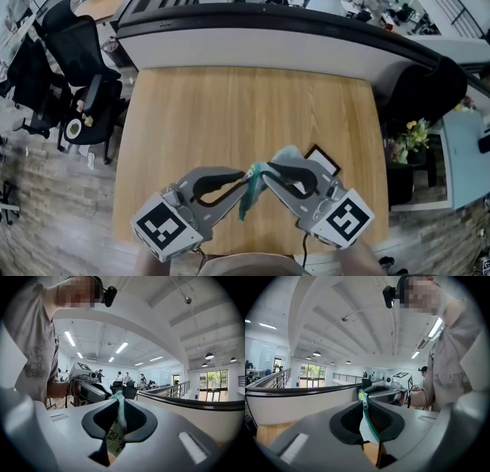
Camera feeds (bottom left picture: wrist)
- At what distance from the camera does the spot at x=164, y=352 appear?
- ~432.5cm.
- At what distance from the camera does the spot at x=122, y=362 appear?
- ~631.1cm.
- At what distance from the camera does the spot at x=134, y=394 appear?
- ~134.0cm.
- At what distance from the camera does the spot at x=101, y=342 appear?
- ~338.3cm.
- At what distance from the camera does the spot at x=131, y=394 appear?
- ~140.3cm.
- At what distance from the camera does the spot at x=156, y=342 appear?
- ~131.6cm.
